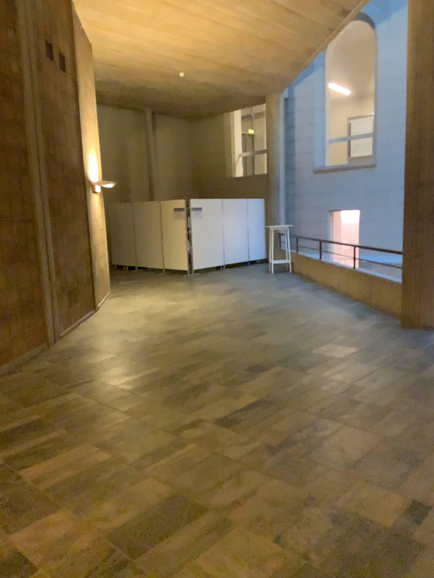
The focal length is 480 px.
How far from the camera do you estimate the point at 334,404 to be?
376cm

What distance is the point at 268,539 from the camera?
2250 mm

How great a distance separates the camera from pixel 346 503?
8.20ft

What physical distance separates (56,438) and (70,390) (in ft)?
3.06

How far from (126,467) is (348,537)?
1.35 meters

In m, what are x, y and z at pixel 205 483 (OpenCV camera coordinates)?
(-0.06, 1.15, 2.73)

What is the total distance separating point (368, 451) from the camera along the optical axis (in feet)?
9.88

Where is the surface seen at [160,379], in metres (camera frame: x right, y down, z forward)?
(-0.52, 0.91, 4.50)

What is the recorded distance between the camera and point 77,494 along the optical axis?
8.71 feet

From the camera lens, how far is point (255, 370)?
4.66m

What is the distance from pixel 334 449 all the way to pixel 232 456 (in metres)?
0.65

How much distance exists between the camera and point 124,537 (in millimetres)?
2295

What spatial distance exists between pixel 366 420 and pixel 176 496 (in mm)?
1561

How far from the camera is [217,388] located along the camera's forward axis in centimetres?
423

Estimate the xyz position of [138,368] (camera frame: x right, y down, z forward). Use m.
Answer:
(-0.79, 0.87, 4.84)

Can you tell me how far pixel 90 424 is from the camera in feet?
11.6
